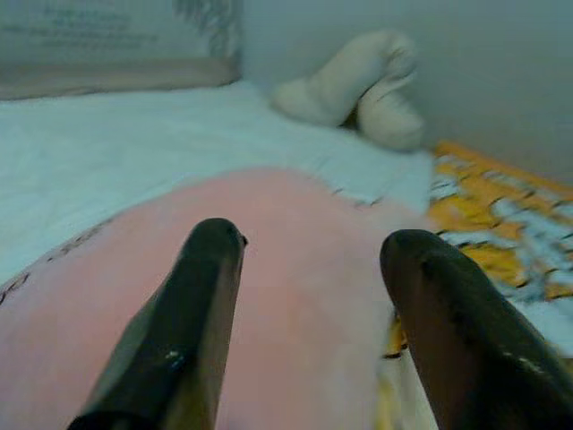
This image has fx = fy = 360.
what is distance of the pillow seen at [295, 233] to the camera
Estimated at 27.4 centimeters.

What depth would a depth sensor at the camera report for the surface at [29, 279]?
19.8 centimeters or so.

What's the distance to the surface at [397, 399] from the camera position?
29.7 centimeters from the camera.

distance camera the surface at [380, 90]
Somewhere near 100.5 centimeters.

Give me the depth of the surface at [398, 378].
About 31.6 centimeters.

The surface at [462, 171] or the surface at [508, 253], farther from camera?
That's the surface at [462, 171].

